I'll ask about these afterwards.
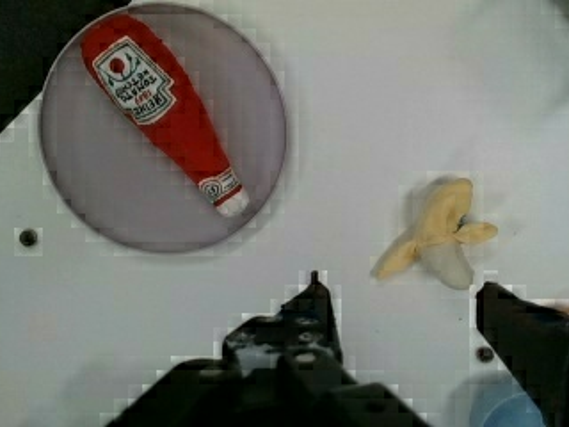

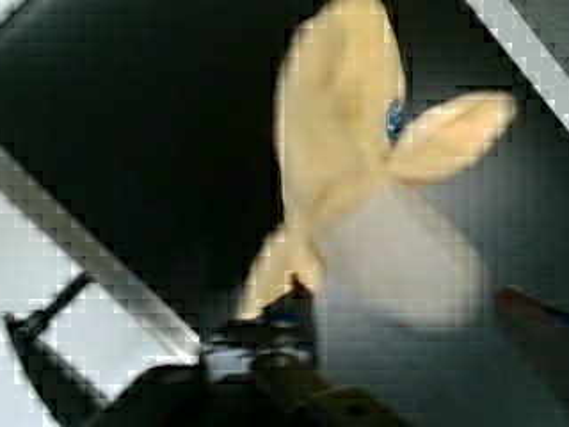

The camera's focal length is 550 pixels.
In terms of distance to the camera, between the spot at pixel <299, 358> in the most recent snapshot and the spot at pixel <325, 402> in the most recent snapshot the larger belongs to the spot at pixel <299, 358> in the most recent snapshot.
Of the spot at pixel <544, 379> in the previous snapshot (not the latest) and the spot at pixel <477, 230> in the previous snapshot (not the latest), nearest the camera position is the spot at pixel <544, 379> in the previous snapshot (not the latest).
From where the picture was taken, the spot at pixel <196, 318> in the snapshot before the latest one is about 554mm away.
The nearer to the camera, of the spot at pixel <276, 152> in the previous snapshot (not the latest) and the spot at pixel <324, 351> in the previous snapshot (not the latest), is the spot at pixel <324, 351> in the previous snapshot (not the latest).
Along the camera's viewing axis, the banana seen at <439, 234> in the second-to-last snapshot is 541mm out.
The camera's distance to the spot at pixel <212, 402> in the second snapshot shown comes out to 103mm.
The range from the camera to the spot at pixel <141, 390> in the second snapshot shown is 98mm.
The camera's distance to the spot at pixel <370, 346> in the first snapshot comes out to 558mm.
